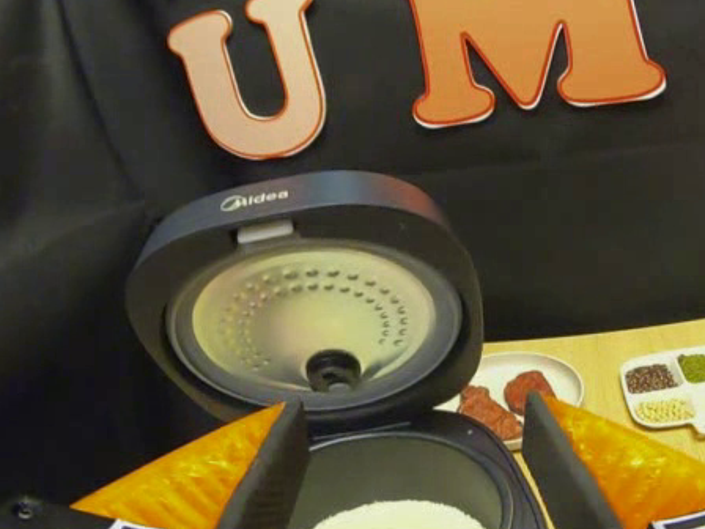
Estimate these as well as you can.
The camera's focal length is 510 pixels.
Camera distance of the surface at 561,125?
Estimated at 61.7 cm.
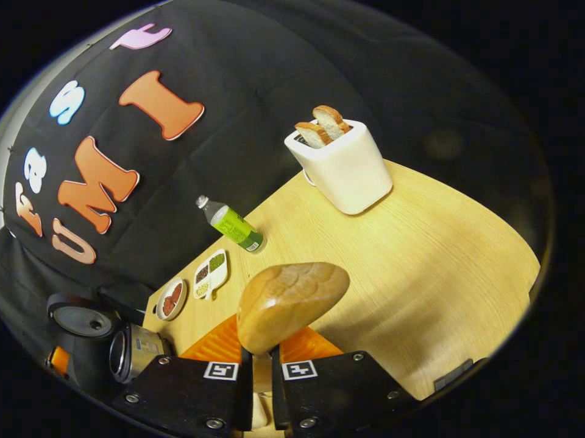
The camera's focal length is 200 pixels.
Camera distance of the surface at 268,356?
Estimated at 8.2 cm.
